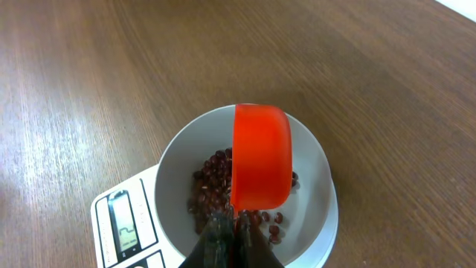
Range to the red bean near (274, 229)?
around 184 millimetres
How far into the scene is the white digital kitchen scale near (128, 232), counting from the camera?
around 223 millimetres
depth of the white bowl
around 181 millimetres
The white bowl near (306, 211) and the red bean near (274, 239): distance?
around 32 millimetres
